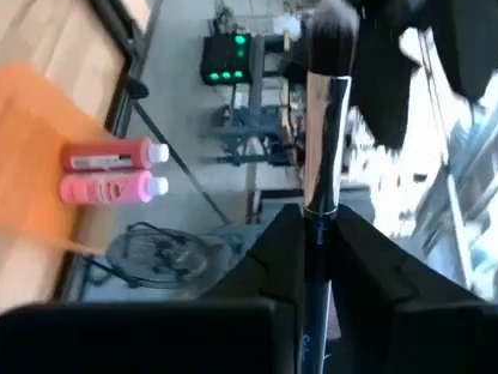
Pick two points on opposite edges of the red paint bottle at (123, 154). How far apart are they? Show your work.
Physical size ≈ 16.8 cm
Endpoints: (61, 156), (168, 153)
Size in pixels = √((168 - 61)² + (156 - 153)²) = 107 px
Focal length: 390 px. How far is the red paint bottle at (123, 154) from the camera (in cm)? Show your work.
Distance = focal length × physical size / size in pixels = 390 × 16.8 / 107 = 61.2 cm
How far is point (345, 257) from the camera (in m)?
0.082
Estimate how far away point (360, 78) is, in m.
0.171
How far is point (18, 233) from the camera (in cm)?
52.2
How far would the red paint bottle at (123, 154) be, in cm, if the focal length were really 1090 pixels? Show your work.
Distance = focal length × physical size / size in pixels = 1090 × 16.8 / 107 = 171.1 cm
